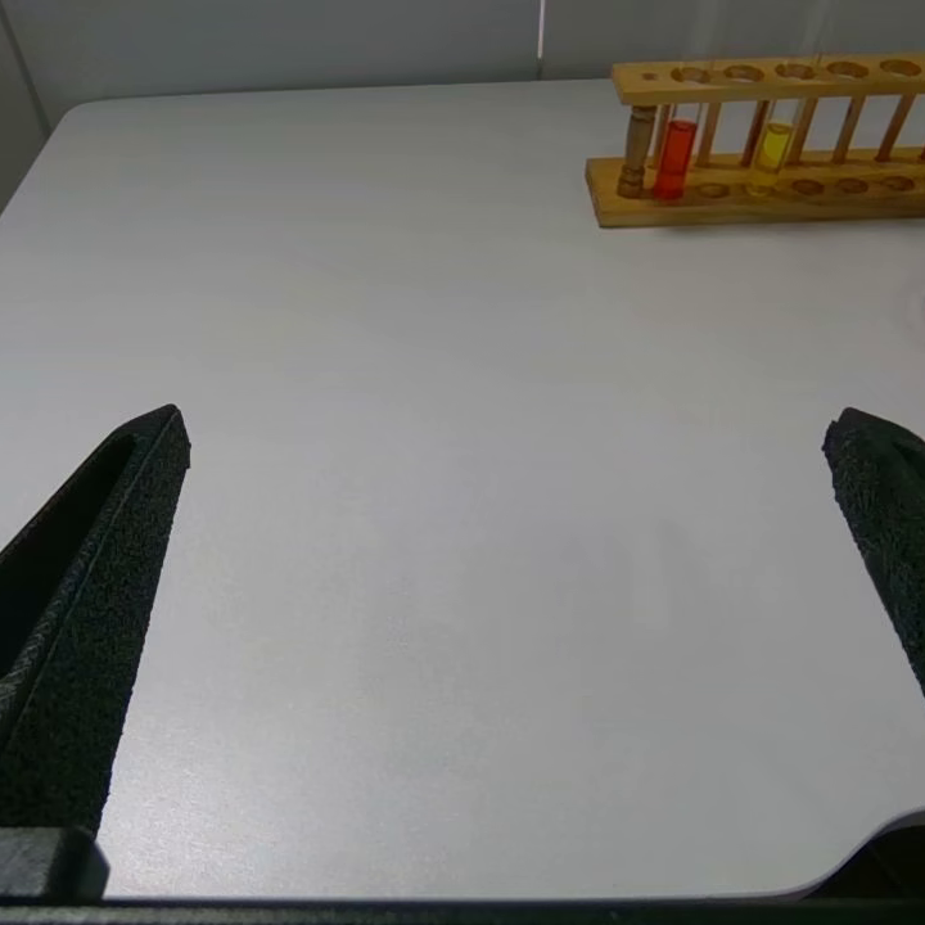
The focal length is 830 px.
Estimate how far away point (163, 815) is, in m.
0.284
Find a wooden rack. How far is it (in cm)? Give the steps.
Pixel: (885, 181)
Endpoints: (794, 64), (799, 220)
Apparent size = √((799 − 794)² + (220 − 64)²) = 156 px
Physical size ≈ 8.9 cm
Distance = focal length × physical size / apparent size = 830 × 8.9 / 156 = 47.4 cm
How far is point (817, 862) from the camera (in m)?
0.266
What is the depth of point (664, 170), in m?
0.499
